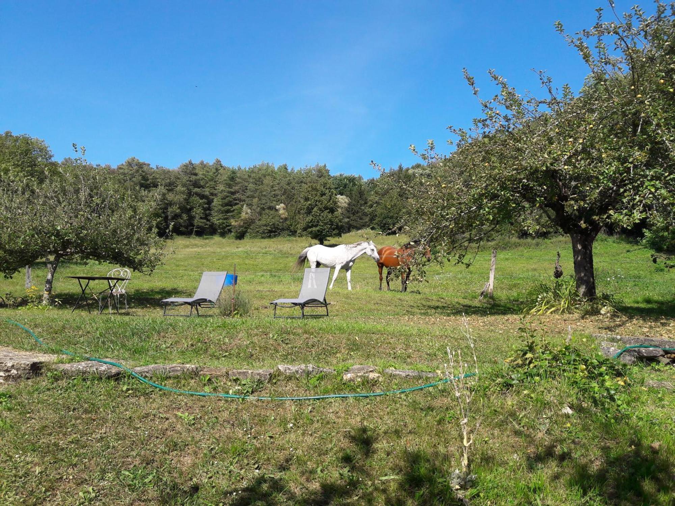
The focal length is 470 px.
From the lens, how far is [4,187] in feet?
48.3

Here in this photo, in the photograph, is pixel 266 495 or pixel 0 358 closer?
pixel 266 495

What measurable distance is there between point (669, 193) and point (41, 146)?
169ft

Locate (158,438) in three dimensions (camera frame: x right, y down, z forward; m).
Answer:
(-1.58, 1.64, 4.12)

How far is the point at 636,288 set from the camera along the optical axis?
15.6 m

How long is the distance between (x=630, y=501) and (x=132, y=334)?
20.3ft

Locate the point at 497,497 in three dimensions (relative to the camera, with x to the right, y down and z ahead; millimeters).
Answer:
(1201, 1829, 3484)

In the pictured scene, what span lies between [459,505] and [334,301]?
10.5 meters

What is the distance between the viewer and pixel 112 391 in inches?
187

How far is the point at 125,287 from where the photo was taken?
1566 cm

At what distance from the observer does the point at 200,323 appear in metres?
7.45

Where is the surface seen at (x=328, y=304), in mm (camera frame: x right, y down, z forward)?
(-241, 1448, 13016)

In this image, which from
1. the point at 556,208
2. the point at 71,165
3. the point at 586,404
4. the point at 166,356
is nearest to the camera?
the point at 586,404

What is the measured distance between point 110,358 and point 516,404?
15.2ft

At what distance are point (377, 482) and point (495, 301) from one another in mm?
12107

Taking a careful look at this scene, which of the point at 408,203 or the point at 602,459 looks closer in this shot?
the point at 602,459

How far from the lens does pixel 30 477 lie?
11.6 feet

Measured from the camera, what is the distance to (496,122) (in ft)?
36.7

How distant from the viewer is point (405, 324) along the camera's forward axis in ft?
31.3

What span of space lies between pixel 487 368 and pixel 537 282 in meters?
13.2

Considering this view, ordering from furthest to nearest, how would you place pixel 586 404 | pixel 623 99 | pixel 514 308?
pixel 514 308
pixel 623 99
pixel 586 404

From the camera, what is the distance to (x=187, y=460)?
12.8ft

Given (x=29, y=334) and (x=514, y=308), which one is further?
(x=514, y=308)
